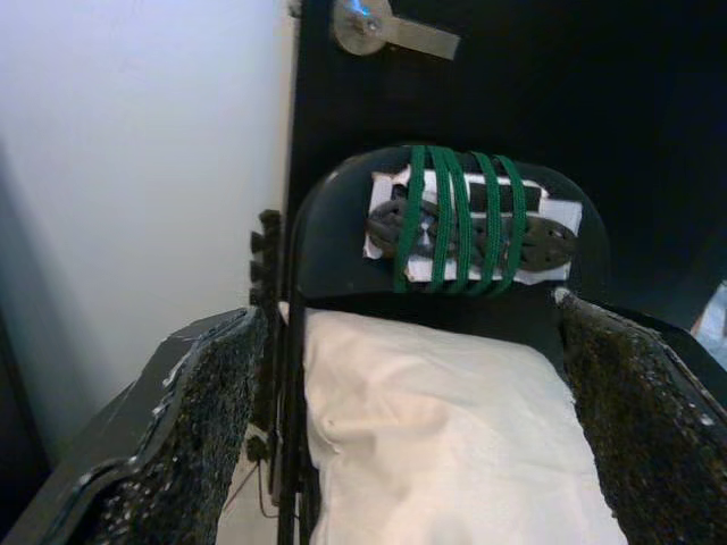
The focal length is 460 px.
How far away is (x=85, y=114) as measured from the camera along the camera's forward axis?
1.945ft

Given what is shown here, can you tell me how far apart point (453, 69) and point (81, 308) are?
0.70m

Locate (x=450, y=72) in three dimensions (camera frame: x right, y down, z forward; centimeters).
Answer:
(10.1, -24.6, 55.4)

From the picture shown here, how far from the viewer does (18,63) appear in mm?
545

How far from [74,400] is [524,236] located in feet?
2.80

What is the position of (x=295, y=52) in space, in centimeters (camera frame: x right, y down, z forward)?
(-8.2, -25.3, 52.0)

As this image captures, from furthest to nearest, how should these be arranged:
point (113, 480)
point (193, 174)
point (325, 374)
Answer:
point (193, 174) > point (325, 374) > point (113, 480)

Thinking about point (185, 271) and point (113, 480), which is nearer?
point (113, 480)

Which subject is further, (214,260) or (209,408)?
(214,260)

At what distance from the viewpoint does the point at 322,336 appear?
547 millimetres

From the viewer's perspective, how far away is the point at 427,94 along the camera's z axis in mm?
563

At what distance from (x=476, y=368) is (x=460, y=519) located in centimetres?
18.2

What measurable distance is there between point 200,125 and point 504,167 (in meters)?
0.42

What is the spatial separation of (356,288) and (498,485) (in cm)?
26.8

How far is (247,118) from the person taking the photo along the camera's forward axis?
2.110ft

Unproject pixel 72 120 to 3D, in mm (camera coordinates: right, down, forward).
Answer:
(-389, -200, 593)

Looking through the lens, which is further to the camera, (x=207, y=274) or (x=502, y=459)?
(x=207, y=274)

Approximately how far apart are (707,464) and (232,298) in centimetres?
80.3

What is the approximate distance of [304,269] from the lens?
0.54m

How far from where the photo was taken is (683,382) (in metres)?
0.07

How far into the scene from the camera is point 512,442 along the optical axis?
0.42 metres

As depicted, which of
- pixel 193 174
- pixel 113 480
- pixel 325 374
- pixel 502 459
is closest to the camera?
pixel 113 480

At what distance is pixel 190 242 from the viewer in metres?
0.73
